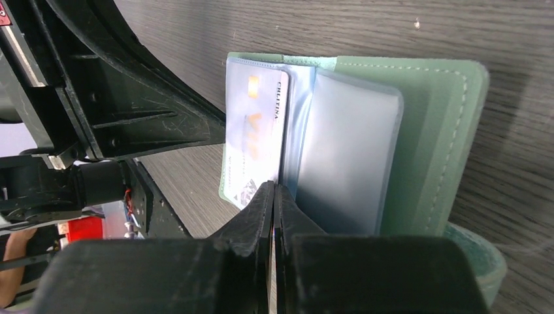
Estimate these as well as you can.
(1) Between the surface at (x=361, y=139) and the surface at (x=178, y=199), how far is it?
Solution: 24.6 cm
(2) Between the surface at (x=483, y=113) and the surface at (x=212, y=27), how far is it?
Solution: 18.3 cm
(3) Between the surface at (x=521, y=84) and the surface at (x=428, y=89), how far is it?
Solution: 2.4 cm
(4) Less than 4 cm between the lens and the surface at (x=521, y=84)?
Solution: No
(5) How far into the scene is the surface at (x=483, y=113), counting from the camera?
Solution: 8.7 cm
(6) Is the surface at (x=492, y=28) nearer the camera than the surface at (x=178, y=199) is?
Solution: Yes
